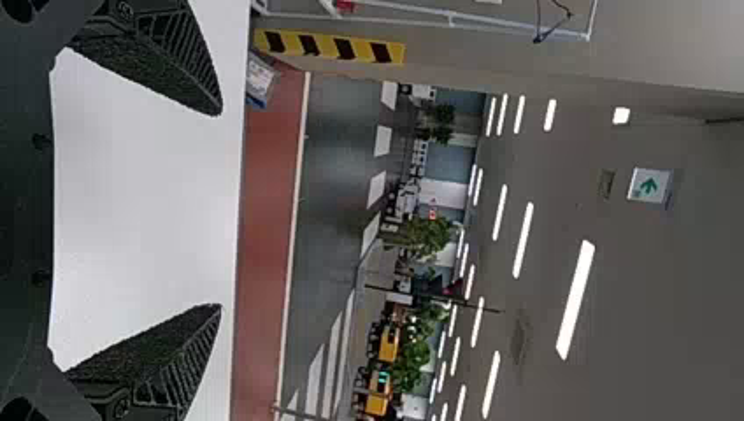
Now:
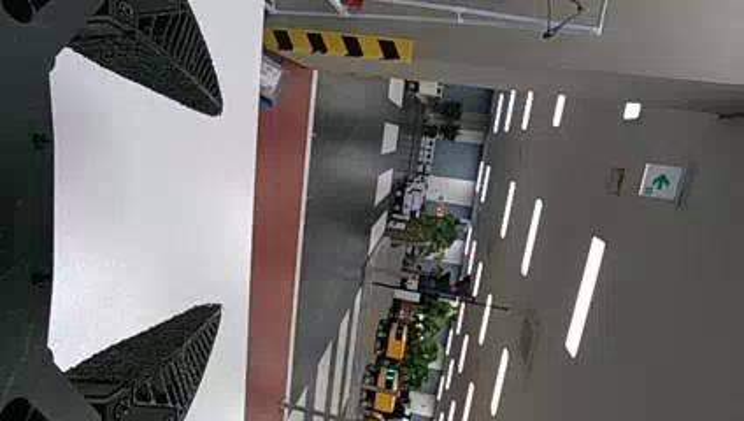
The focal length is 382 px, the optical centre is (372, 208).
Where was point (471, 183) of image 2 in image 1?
[463, 186]
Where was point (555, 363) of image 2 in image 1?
[547, 365]
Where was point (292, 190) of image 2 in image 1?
[283, 192]
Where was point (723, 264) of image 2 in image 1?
[709, 267]
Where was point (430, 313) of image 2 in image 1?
[423, 315]
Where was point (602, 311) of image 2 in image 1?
[592, 313]
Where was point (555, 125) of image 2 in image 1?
[546, 129]
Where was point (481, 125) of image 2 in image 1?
[474, 128]
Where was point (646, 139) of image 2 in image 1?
[636, 144]
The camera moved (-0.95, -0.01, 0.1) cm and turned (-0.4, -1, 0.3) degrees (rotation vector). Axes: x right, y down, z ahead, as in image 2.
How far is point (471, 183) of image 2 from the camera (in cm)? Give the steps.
In image 1: (463, 186)
Lens distortion: small
With the camera's turn undone = (463, 186) rotated by (0.4, 1, -0.3) degrees = (470, 183)
Disparity in x = 470 - 471 = -1 px, too small to triangulate
Depth by eye: about 1137.0 cm
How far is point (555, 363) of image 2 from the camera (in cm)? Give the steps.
In image 1: (547, 365)
Lens distortion: small
With the camera's turn undone = (547, 365) rotated by (0.4, 1, -0.3) degrees = (555, 362)
Disparity in y = 362 - 363 = -1 px, too small to triangulate
Depth by eye: about 431.4 cm
